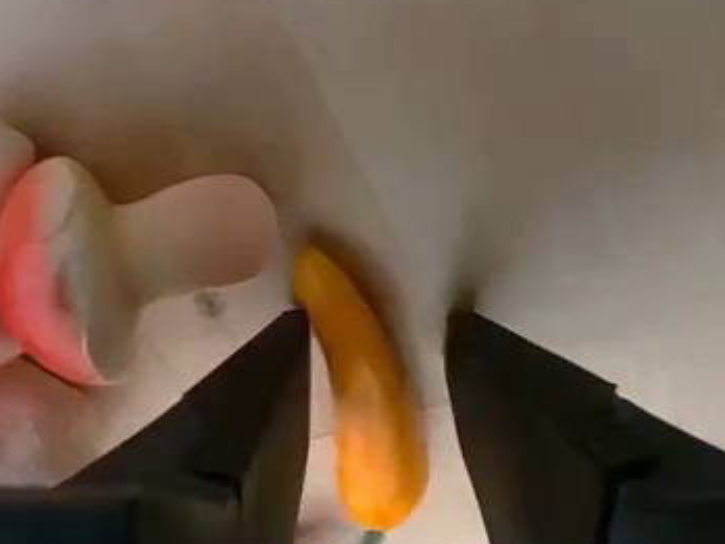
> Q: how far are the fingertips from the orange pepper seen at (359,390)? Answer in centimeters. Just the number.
1.2
